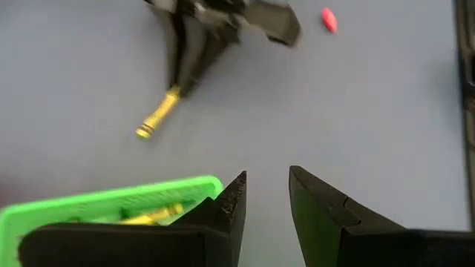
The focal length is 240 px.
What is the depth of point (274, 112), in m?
0.25
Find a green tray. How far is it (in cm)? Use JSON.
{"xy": [98, 207], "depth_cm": 18.5}
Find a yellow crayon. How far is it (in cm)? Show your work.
Pixel: (151, 123)
Edge pixels: (140, 137), (179, 88)
Size in pixels = √((179 - 140)² + (137 - 88)²) = 63 px
True size ≈ 6.0 cm
Depth = focal length · true size / size in pixels = 240 · 6.0 / 63 = 22.9 cm
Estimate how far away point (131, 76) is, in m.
0.26
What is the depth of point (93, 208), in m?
0.19
